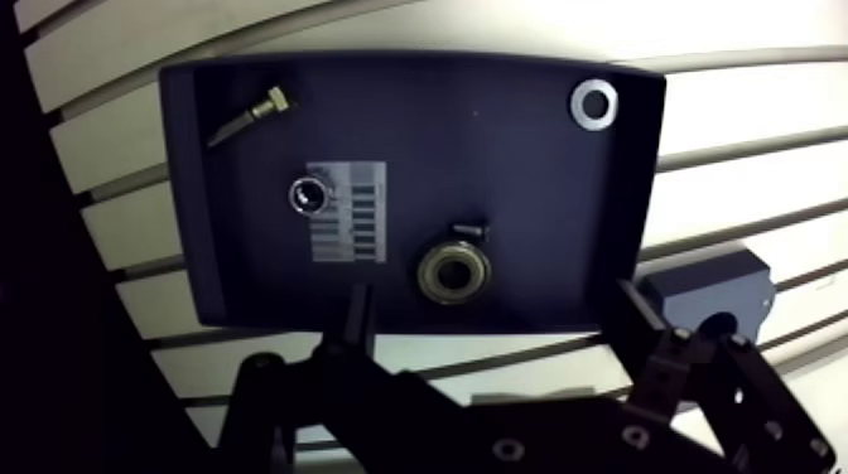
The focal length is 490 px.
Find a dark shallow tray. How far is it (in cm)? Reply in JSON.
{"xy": [457, 116], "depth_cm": 20.5}
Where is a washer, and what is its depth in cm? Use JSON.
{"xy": [589, 86], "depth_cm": 19.4}
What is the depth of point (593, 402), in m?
0.104
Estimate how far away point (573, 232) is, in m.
0.228
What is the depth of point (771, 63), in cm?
19.3
